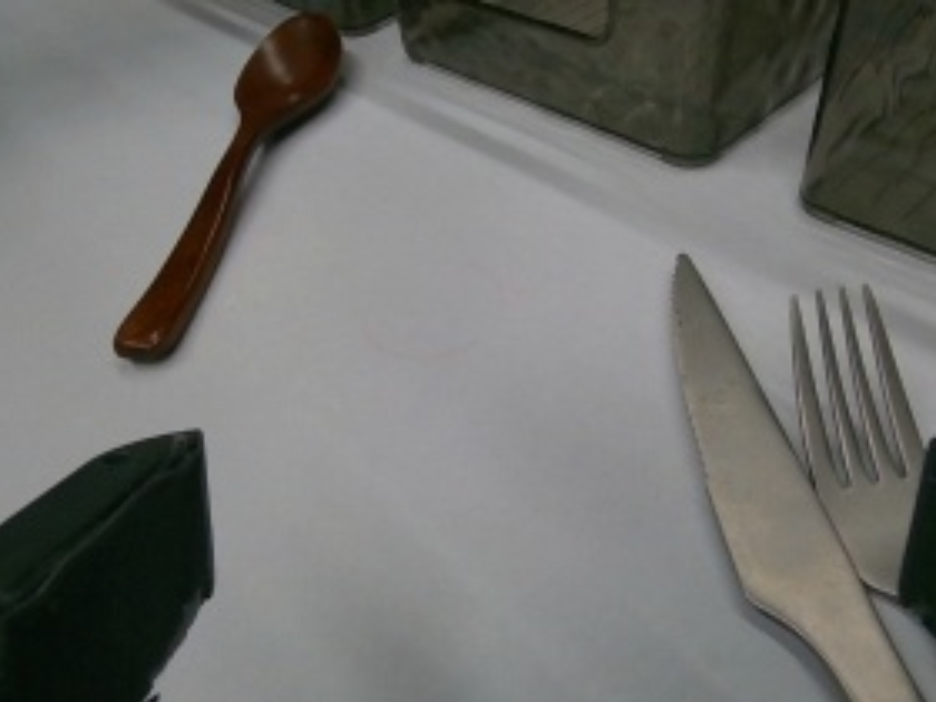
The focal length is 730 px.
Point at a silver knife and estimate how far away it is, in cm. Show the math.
Pixel: (803, 590)
Edge pixels: (739, 575), (831, 527)
Size in pixels = sqrt((831 - 739)^2 + (575 - 527)^2) = 104 px
Actual size: about 2.0 cm
Distance = focal length * actual size / size in pixels = 730 * 2.0 / 104 = 14.0 cm
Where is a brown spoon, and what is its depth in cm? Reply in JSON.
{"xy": [292, 68], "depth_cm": 27.3}
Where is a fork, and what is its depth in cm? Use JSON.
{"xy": [867, 456], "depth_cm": 15.1}
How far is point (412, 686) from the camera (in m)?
0.133
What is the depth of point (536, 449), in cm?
16.3
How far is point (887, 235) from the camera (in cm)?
19.0
